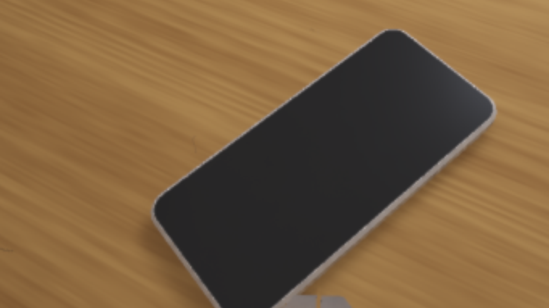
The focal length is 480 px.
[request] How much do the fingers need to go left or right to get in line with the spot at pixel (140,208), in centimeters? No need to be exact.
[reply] left: 8cm
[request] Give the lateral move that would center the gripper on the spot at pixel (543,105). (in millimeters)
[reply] right: 106mm
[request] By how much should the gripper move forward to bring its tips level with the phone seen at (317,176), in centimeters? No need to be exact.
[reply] 11cm
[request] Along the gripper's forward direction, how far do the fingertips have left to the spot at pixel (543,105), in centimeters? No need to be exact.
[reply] 13cm
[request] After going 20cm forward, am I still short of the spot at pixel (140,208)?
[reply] nope
